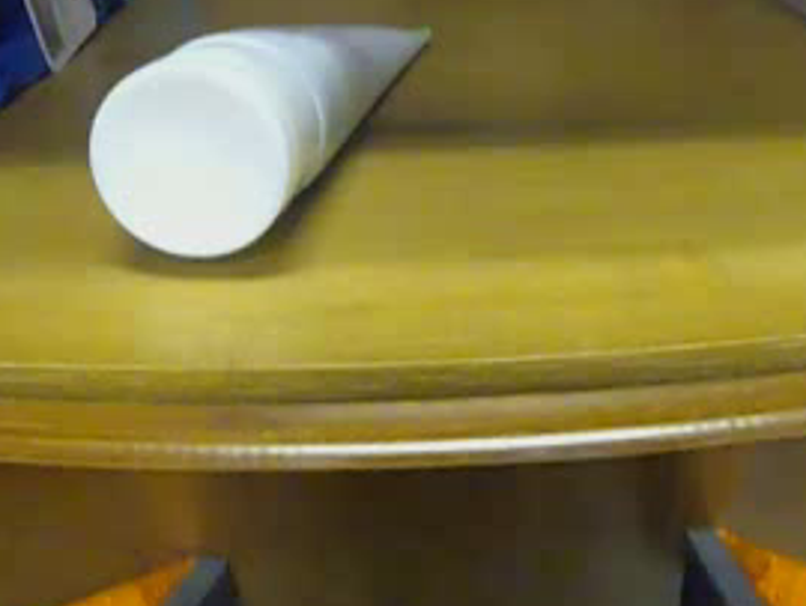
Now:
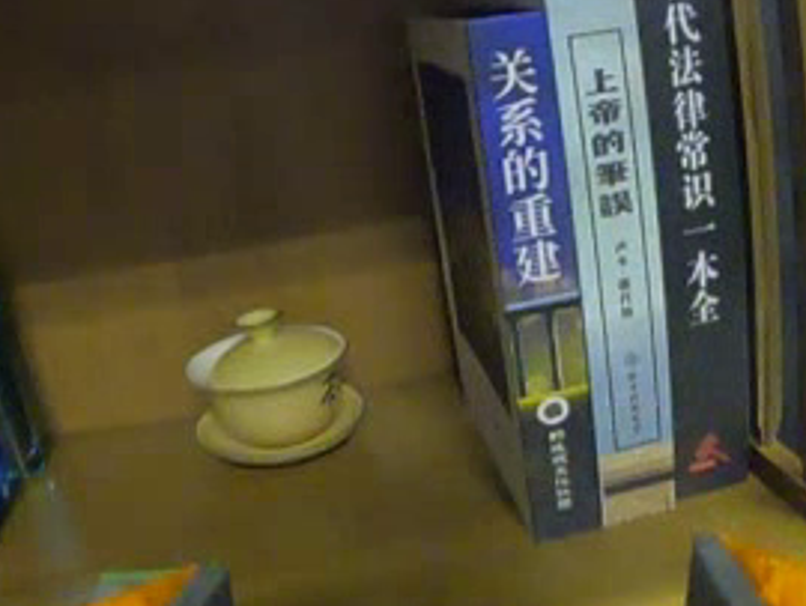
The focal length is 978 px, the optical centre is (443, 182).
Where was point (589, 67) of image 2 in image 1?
out of view
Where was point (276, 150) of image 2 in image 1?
out of view
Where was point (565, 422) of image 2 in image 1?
out of view
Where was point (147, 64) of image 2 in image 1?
out of view
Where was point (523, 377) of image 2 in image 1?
out of view
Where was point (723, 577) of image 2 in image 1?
on the gripper
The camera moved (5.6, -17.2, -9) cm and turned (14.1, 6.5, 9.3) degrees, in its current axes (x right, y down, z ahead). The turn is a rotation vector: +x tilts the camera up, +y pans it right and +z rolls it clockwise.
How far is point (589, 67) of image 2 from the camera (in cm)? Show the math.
Match in image 1: out of view, so can't triangulate
Depth by eye ≈ 37.0 cm
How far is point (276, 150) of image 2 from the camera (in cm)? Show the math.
Match in image 1: out of view, so can't triangulate
Depth by eye ≈ 57.8 cm
